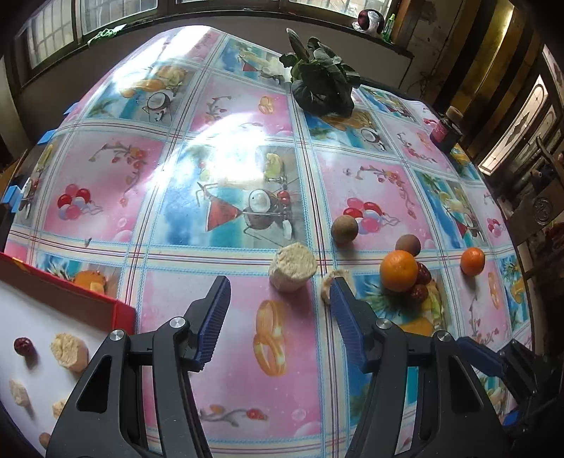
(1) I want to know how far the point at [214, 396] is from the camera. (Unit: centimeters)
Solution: Looks like 10.7 cm.
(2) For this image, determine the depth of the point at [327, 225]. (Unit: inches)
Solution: That's 7.3 in.
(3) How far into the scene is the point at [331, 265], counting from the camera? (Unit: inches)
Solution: I'd estimate 6.6 in.
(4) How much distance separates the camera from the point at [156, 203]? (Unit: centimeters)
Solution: 17.2 cm or so.
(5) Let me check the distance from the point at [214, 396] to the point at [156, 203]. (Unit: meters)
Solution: Approximately 0.163 m.
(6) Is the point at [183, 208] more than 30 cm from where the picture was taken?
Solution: no
